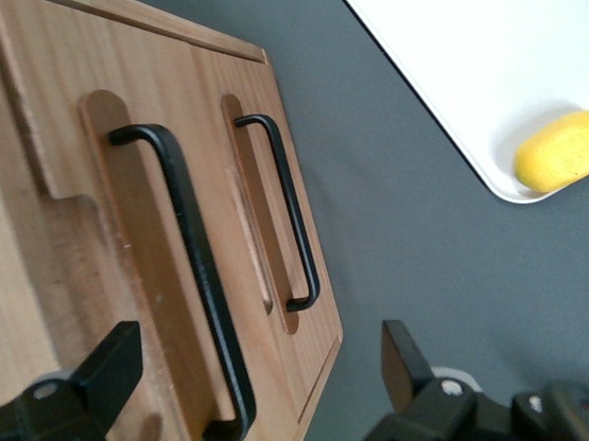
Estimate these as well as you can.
The camera sees the handle near (239, 381) at a depth of 20 centimeters.
The distance separating the small bright yellow fruit near (573, 145) from the fingertips is 31 centimeters.
Pointing the fingers straight at the handle near (239, 381) calls for a shift of 1 centimeter to the left and 5 centimeters down.
